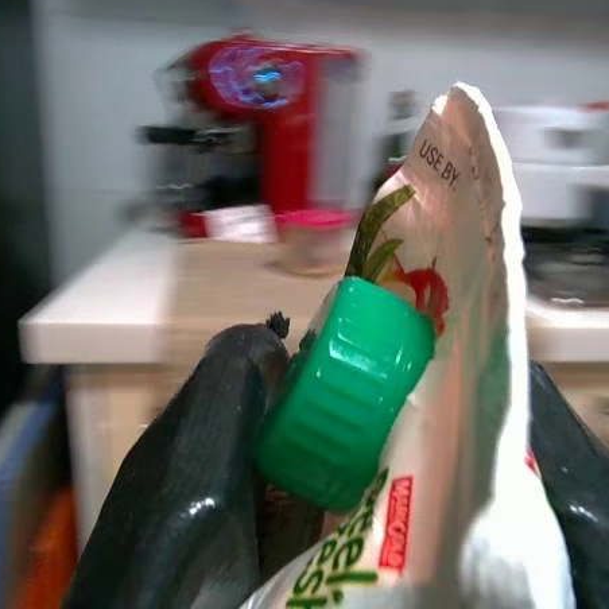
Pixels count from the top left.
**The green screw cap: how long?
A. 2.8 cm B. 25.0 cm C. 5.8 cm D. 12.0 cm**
A

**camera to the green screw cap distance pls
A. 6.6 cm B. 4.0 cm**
A

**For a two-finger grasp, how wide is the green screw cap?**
1.5 cm

